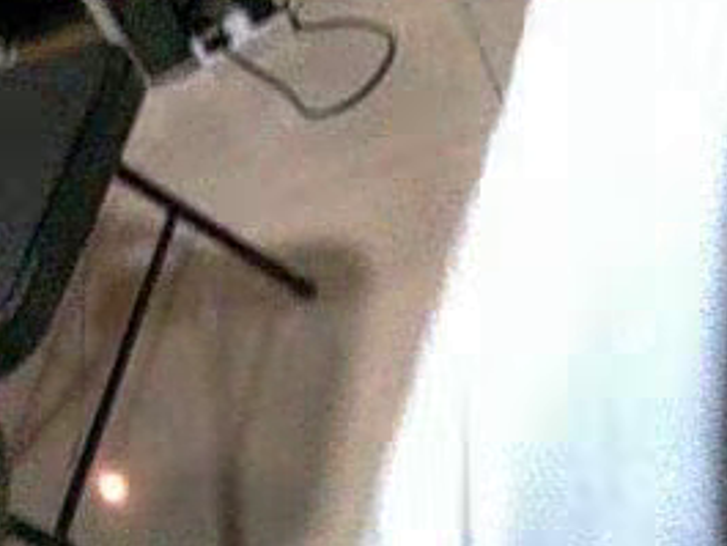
farther from camera: the spot at pixel (665, 443) than the spot at pixel (12, 229)? (Y/N) -> N
the spot at pixel (56, 168) vs the spot at pixel (635, 481), which is further away
Tell me briefly. -> I think the spot at pixel (56, 168).
Estimate the true distance between the spot at pixel (56, 168) and the spot at pixel (681, 544). Tell me briefly. -> They're about 86.9 cm apart.
how far is it the spot at pixel (635, 481) to the spot at pixel (665, 443)
Tell me briefly. -> They're about 0.4 cm apart.
Depth to the spot at pixel (681, 544), please. Tell me briefly. -> 7.7 cm from the camera.
